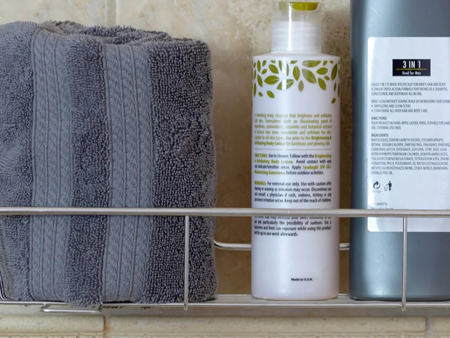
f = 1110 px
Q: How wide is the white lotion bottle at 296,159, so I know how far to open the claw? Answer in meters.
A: 0.051 meters
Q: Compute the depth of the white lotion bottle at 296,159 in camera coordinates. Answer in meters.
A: 0.653 meters
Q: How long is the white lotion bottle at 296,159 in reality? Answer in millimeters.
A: 175 millimeters
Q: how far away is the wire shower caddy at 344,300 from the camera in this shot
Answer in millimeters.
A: 663 millimeters
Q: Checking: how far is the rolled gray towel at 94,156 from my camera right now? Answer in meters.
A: 0.638 meters
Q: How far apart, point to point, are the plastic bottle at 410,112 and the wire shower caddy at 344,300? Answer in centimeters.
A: 11.9 centimeters
